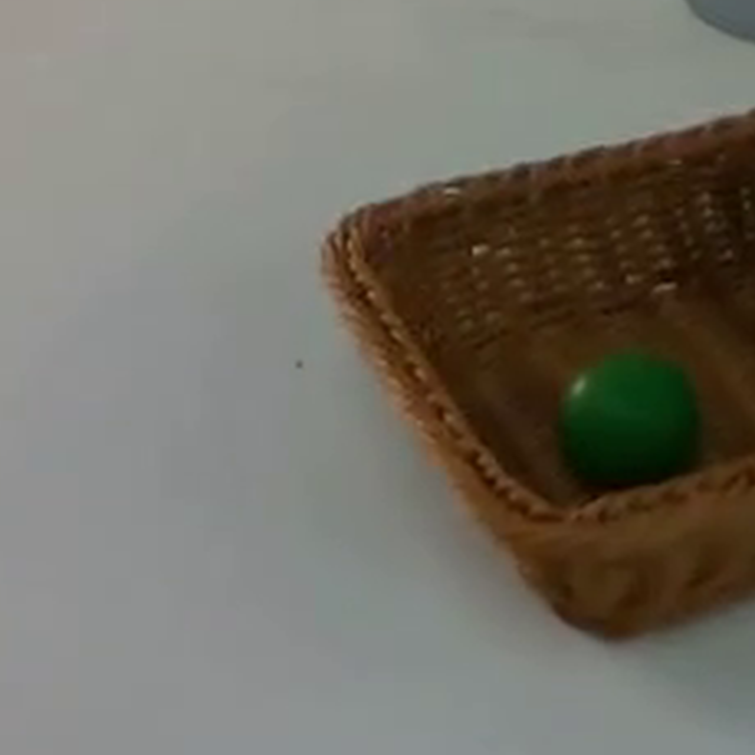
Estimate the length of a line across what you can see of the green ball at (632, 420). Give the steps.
Real span: about 4.1 cm
Edge pixels: (559, 420), (697, 420)
Apparent span = 697 - 559 = 138 px
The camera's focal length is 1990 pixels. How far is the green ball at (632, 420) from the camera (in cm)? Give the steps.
Depth = focal length * real span / apparent span = 1990 * 4.1 / 138 = 59.1 cm
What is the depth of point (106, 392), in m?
0.688
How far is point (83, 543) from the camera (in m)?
0.629
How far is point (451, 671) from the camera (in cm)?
58.3
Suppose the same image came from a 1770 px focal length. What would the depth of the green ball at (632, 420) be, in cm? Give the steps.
Depth = focal length * real span / apparent span = 1770 * 4.1 / 138 = 52.6 cm
